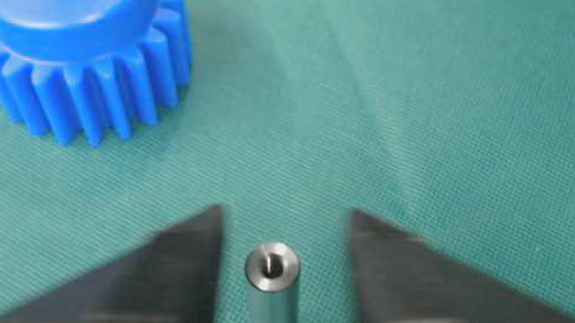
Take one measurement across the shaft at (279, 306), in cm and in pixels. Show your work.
True span ≈ 1.1 cm
Endpoints: (249, 306), (297, 306)
Span in pixels = 297 − 249 = 48 px
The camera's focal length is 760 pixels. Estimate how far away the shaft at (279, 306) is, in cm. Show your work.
Depth = focal length × true span ÷ span in pixels = 760 × 1.1 ÷ 48 = 17.4 cm
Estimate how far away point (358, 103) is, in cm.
24.4
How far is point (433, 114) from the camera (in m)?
0.241
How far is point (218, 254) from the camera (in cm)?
14.0
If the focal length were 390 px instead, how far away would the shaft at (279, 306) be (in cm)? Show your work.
Depth = focal length × true span ÷ span in pixels = 390 × 1.1 ÷ 48 = 8.9 cm
